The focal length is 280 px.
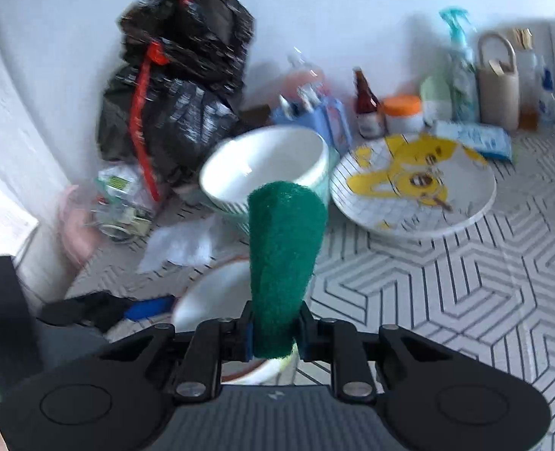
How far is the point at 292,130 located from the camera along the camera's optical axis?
0.327m

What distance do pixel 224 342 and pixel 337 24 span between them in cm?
47.3

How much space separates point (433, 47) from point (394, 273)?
14.98 inches

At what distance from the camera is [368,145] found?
14.75 inches

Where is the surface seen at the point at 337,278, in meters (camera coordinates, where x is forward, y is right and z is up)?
(0.272, 0.059, -0.052)

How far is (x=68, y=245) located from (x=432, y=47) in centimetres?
84.6

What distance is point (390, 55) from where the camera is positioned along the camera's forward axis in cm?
38.0

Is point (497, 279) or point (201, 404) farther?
point (497, 279)

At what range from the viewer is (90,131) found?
63.4cm

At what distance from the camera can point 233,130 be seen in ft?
1.394

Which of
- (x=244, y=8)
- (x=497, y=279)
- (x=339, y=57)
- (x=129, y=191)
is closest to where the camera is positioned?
(x=497, y=279)

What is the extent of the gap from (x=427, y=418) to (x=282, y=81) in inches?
20.08

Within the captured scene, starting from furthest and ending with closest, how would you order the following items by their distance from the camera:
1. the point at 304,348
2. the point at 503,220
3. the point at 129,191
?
the point at 129,191, the point at 503,220, the point at 304,348

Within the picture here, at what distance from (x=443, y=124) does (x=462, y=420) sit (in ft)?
1.485

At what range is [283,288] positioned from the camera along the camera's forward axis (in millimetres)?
106

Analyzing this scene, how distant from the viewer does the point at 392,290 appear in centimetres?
23.9

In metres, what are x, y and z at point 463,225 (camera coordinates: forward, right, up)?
(0.219, 0.170, 0.002)

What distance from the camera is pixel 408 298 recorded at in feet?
0.744

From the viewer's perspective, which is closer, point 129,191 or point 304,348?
point 304,348

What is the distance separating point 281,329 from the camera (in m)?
0.111

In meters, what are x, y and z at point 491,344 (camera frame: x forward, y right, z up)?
(0.163, 0.171, -0.092)

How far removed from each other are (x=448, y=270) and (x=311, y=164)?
7.04 inches
